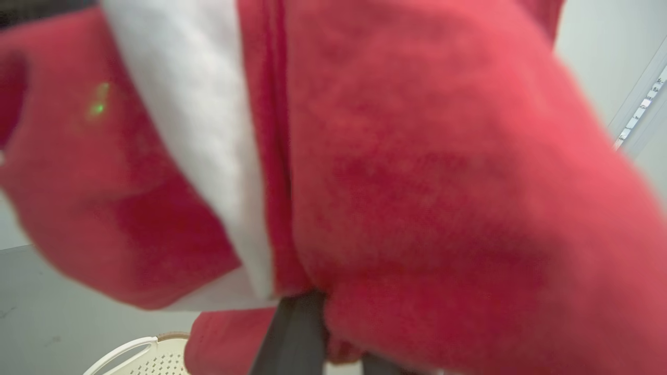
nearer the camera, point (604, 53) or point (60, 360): point (60, 360)
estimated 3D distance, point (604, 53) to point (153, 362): 1.127 m
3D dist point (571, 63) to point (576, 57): 0.015 m
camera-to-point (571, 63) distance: 0.575 m
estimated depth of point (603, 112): 0.562 m
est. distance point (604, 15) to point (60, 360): 1.363 m
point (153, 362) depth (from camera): 0.433 m
